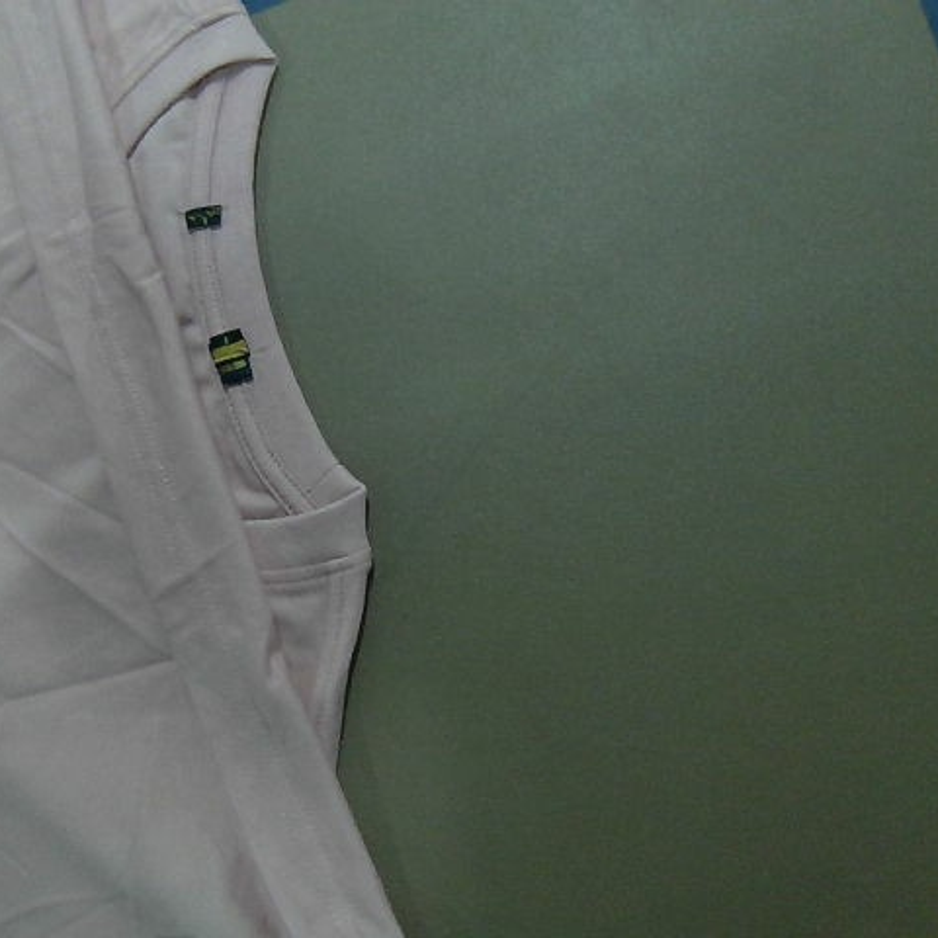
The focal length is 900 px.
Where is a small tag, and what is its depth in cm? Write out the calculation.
Pixel: (231, 356)
Endpoints: (223, 332), (240, 382)
Size in the image = √((240 - 223)² + (382 - 332)²) = 53 px
Real size ≈ 1.8 cm
Depth = focal length · real size / size in the image = 900 · 1.8 / 53 = 30.6 cm
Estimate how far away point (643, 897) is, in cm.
25.3
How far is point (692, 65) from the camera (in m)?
0.278
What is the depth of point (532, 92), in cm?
28.8
